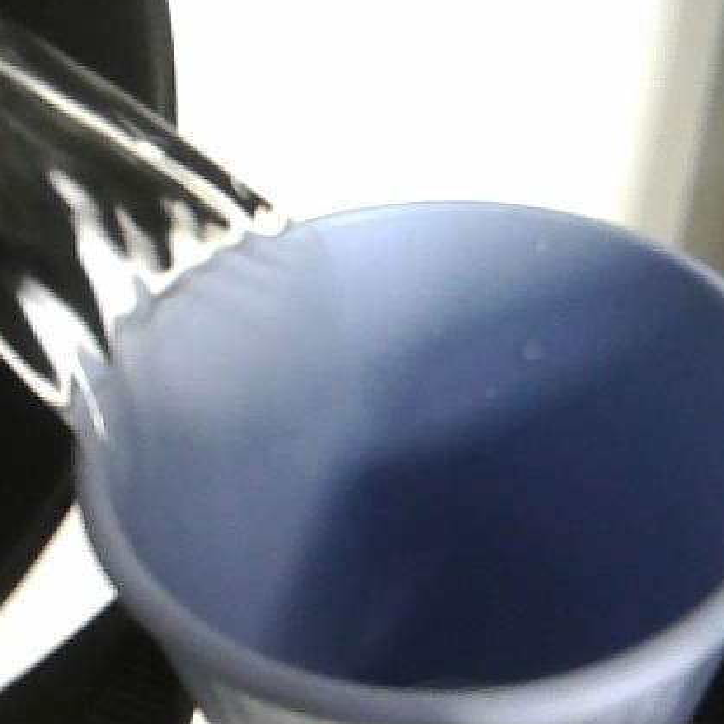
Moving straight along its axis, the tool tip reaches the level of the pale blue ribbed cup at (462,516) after 3 cm.
